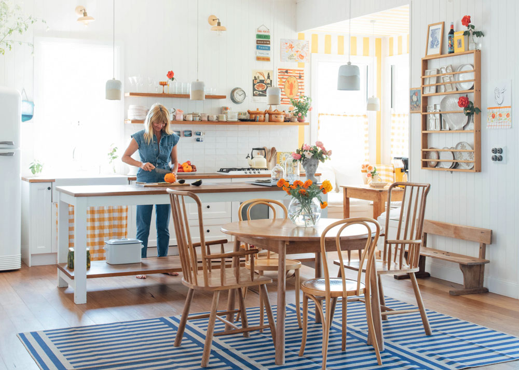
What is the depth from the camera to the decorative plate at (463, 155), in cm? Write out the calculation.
Edges: (464, 141), (464, 169)
True size across the line of sight: about 23.7 cm
Apparent size = 169 - 141 = 28 px
Focal length: about 590 px
Depth = focal length * true size / apparent size = 590 * 23.7 / 28 = 499.4 cm
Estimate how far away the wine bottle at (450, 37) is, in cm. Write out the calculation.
Edges: (451, 22), (451, 53)
True size across the line of sight: about 27.0 cm
Apparent size = 53 - 22 = 31 px
Depth = focal length * true size / apparent size = 590 * 27.0 / 31 = 513.9 cm
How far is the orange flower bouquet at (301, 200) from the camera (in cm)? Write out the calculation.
Edges: (277, 186), (332, 186)
True size across the line of sight: about 33.4 cm
Apparent size = 332 - 277 = 55 px
Depth = focal length * true size / apparent size = 590 * 33.4 / 55 = 358.3 cm
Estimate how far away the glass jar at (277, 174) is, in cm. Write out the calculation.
Edges: (276, 164), (276, 182)
True size across the line of sight: about 16.9 cm
Apparent size = 182 - 164 = 18 px
Depth = focal length * true size / apparent size = 590 * 16.9 / 18 = 553.9 cm
